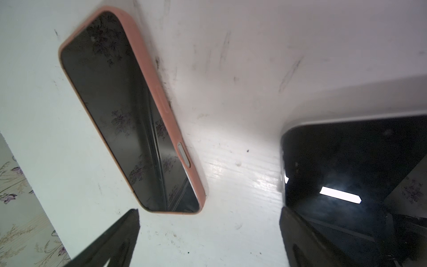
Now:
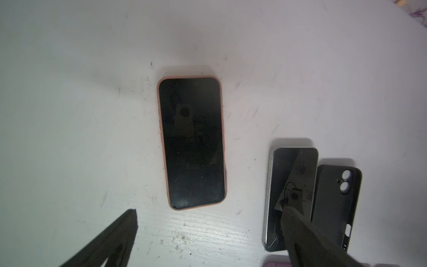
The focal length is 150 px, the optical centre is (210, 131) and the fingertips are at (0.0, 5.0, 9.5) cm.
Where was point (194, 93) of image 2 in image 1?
[106, 49]
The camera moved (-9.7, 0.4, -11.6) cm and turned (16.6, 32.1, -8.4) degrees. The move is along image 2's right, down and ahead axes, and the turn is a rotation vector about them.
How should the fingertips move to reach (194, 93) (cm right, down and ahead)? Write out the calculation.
In image 1: (106, 49)
Lens distortion: small
Corrected for the turn = (106, 49) rotated by (-16.6, -32.1, 8.4) degrees = (-50, 27)
Parallax in x = -50 − 194 = -244 px
Pixels from centre = -50 − 210 = -260 px
Depth = (focal length × move right − pixels from centre × move ahead) / parallax = (150 × (-9.7) − (-260) × (-11.6)) / (-244) = (-1455 − 3016) / (-244) = -4471 / (-244) = 18.3 cm
Right of the camera ≈ -2.0 cm
Down from the camera ≈ -4.4 cm
Offset = (right, down, depth) − fingertips = (-2.0, -4.4, 18.3) − (0.0, 5.0, 9.5) = (-2.0, -9.4, 8.8) cm
Between the fingers? no
